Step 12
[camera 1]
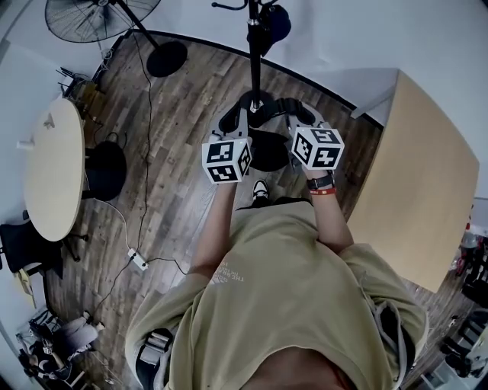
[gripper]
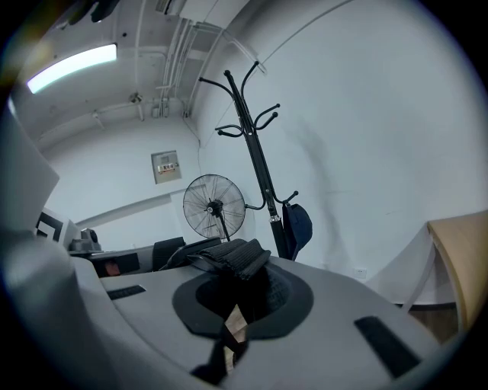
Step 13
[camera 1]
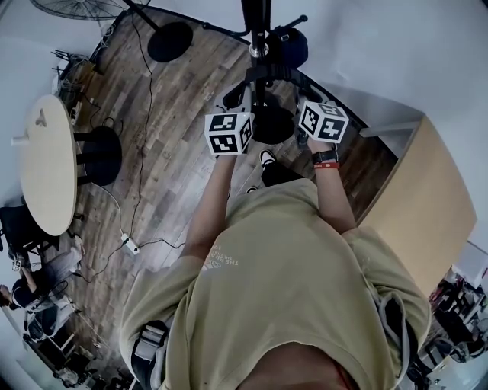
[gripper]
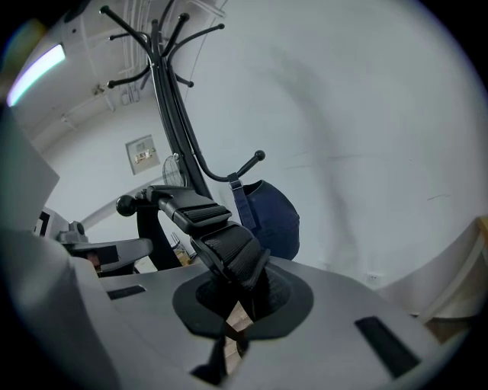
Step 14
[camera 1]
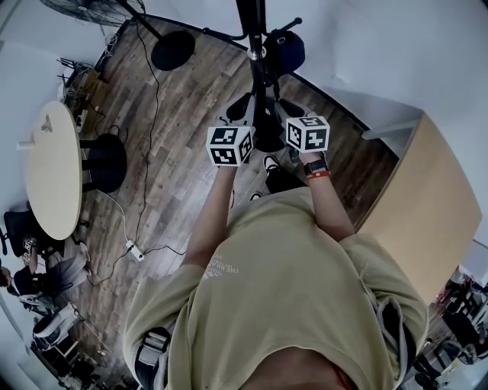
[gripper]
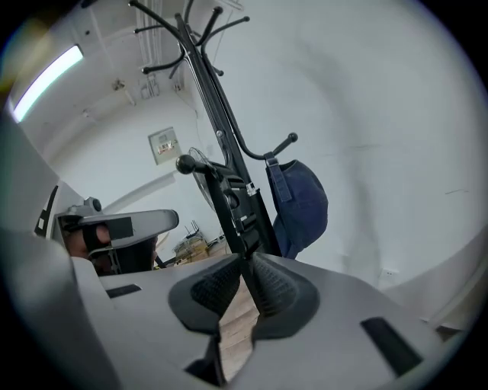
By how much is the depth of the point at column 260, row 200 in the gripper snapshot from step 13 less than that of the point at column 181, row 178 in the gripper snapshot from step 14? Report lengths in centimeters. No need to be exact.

170 centimetres

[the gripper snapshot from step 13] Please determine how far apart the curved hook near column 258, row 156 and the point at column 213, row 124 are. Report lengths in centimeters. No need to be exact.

87 centimetres

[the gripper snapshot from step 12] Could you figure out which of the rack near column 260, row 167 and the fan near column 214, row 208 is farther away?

the fan

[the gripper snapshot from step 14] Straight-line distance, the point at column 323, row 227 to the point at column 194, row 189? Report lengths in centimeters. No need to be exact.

210 centimetres

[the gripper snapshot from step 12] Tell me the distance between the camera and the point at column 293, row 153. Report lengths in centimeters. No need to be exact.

77 centimetres

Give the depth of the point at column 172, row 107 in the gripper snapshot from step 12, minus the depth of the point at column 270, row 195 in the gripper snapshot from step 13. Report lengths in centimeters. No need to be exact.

160 centimetres

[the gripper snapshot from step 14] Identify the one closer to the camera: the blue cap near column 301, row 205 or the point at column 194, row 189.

the blue cap near column 301, row 205

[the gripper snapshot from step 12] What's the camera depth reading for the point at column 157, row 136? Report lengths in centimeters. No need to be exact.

181 centimetres

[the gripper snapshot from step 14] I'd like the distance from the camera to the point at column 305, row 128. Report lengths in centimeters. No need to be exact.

45 centimetres

